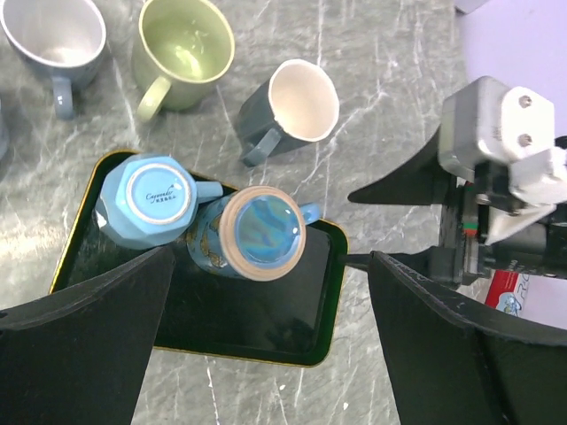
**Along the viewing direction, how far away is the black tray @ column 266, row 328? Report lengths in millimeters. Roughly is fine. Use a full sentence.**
Along the camera's viewing axis, the black tray @ column 266, row 328 is 418 mm out.

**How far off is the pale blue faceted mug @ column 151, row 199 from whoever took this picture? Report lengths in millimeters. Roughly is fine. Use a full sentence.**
The pale blue faceted mug @ column 151, row 199 is at a depth of 261 mm.

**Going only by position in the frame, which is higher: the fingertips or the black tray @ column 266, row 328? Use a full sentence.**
The fingertips are higher in the frame.

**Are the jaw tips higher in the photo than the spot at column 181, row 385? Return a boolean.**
True.

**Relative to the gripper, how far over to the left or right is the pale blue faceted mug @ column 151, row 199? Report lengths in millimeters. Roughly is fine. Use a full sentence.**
The left/right displacement of the pale blue faceted mug @ column 151, row 199 relative to the tool tip is 94 mm to the left.

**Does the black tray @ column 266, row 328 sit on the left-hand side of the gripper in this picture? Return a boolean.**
True

